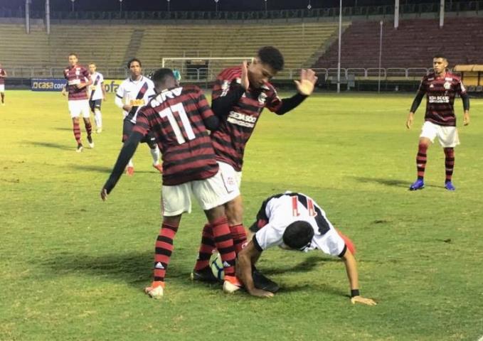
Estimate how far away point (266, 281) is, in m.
5.488
